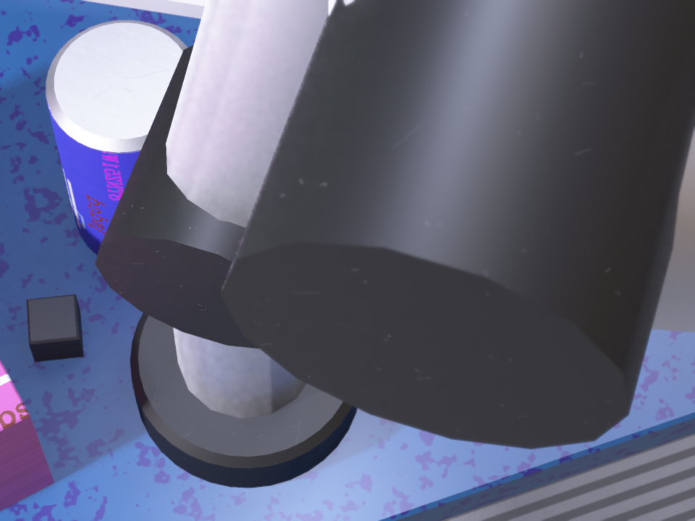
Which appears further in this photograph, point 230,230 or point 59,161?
point 59,161

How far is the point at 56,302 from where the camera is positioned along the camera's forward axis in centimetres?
81.5

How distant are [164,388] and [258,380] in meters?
0.06

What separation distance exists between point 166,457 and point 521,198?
1.722 ft

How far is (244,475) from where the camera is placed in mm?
784

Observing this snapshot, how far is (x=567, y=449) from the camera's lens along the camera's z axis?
816 mm

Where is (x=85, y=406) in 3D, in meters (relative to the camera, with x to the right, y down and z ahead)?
(-0.121, 0.067, 0.818)

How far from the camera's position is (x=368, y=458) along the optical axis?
0.81 meters

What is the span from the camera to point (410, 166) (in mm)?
307

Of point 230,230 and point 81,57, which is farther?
point 81,57

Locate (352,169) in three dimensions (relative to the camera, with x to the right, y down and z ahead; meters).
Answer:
(0.001, -0.016, 0.312)

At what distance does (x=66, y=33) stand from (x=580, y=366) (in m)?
0.63

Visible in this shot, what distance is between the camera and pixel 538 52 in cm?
31.7

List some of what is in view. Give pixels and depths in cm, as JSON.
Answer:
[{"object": "cube", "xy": [54, 328], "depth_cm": 81.0}]

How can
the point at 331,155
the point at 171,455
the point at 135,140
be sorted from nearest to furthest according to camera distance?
1. the point at 331,155
2. the point at 135,140
3. the point at 171,455

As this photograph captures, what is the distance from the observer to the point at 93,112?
2.446 feet

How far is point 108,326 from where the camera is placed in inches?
32.90

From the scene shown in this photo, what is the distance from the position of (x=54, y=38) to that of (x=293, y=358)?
581 mm
